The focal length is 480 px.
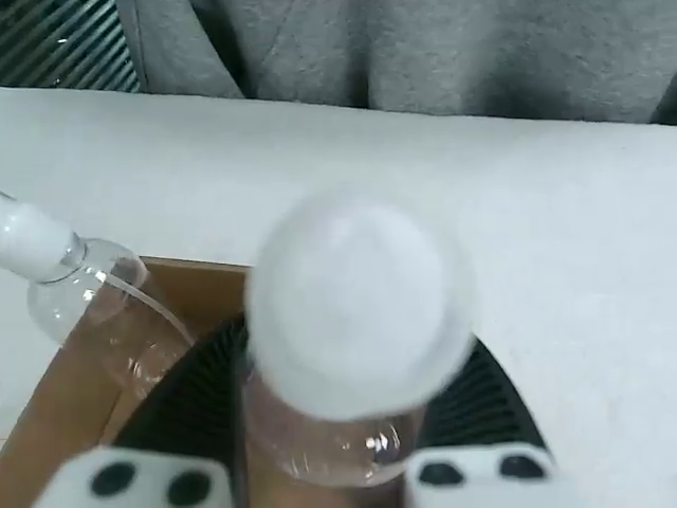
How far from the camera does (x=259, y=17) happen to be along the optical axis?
339mm

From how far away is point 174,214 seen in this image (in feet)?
1.053

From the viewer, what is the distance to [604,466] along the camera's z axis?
208 millimetres

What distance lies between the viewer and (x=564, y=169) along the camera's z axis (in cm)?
31.3

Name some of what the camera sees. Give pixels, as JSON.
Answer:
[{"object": "held bottle", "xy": [341, 438]}]

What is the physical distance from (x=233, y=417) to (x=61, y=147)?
364mm

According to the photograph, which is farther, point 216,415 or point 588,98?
point 588,98

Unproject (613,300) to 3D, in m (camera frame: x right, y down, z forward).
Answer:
(0.140, 0.024, 0.255)

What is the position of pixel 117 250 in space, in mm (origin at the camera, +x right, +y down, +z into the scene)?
(-85, -2, 177)

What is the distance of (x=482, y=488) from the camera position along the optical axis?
0.248 ft

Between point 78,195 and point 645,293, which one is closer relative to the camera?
point 645,293

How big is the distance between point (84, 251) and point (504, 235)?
221mm

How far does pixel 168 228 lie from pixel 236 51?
0.503 feet

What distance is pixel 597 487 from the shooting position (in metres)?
0.204

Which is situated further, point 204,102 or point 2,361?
point 204,102

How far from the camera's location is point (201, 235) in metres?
0.308

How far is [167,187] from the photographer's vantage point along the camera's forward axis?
0.336 m

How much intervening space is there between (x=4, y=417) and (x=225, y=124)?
0.782ft
